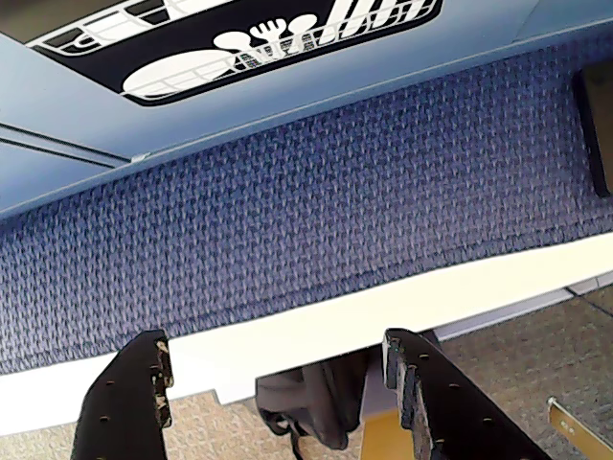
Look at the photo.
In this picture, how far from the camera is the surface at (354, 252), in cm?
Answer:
About 25.6 centimetres
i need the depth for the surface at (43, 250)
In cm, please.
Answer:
About 26.3 centimetres
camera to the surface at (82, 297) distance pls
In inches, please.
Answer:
About 10.4 inches
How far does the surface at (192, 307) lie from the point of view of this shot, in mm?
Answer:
About 262 millimetres
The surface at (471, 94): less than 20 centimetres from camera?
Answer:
No
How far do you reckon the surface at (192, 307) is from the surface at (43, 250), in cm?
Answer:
About 7.0 centimetres
